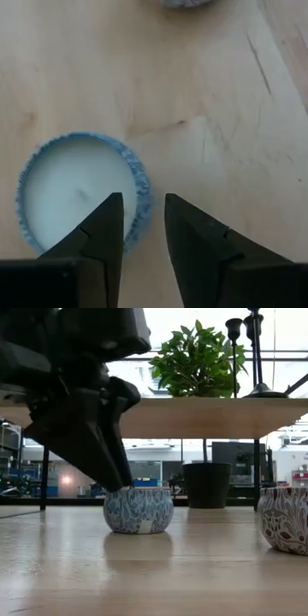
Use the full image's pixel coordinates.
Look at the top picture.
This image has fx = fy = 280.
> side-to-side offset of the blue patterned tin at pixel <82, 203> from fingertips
Left by 0.026 m
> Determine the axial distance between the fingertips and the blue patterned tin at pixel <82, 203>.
0.009 m
